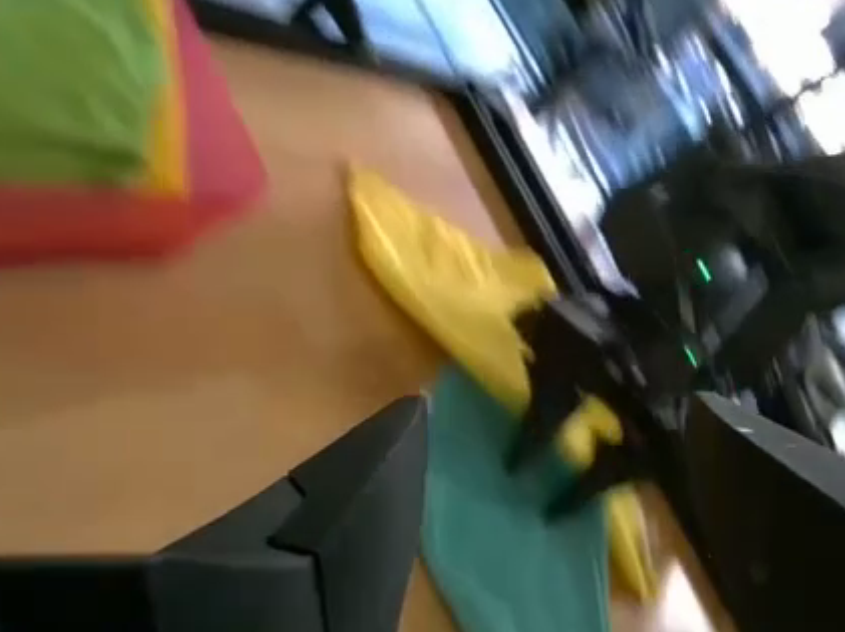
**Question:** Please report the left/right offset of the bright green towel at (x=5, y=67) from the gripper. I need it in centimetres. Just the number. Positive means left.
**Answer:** 19.8

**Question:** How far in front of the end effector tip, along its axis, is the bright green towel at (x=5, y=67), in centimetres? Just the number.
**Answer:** 16.8

